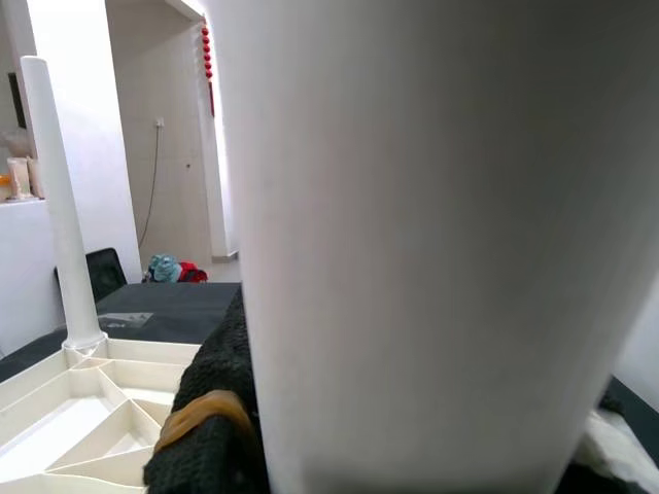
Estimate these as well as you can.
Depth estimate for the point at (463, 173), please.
0.044 m

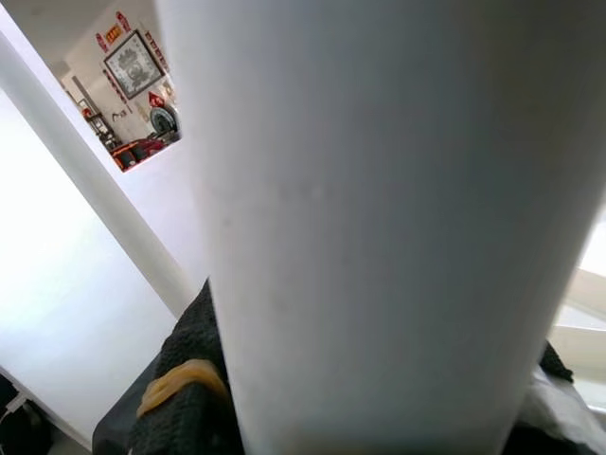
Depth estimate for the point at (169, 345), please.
0.068 m

